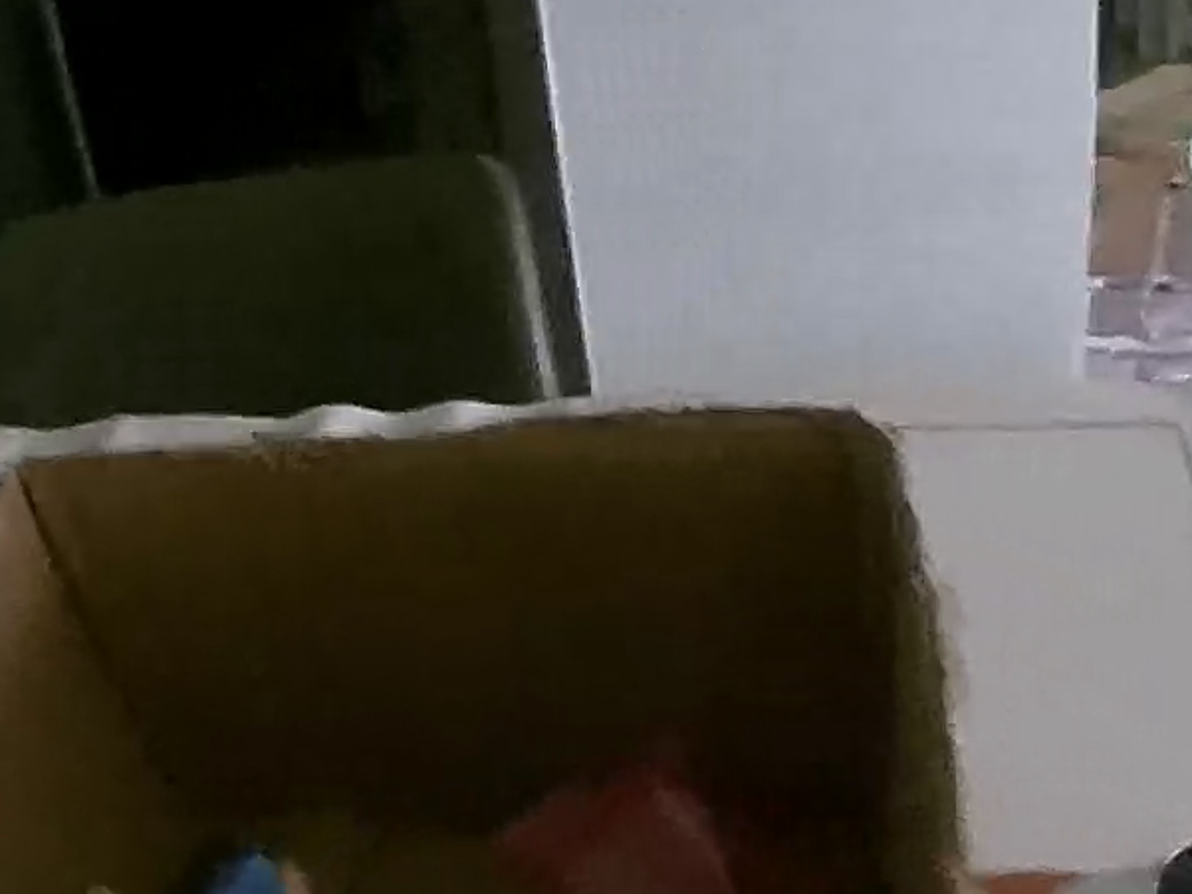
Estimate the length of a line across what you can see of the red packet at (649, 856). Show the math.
Physical span ≈ 4.9 cm
Edge pixels: (544, 889), (720, 835)
Span in pixels = √((720 − 544)² + (889 − 835)²) = 184 px
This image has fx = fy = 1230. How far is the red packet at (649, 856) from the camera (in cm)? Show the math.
Distance = focal length × physical span / span in pixels = 1230 × 4.9 / 184 = 32.8 cm
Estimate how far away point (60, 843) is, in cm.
29.5
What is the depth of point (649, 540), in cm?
30.1
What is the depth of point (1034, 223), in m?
1.351
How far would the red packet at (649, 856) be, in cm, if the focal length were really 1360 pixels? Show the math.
Distance = focal length × physical span / span in pixels = 1360 × 4.9 / 184 = 36.2 cm
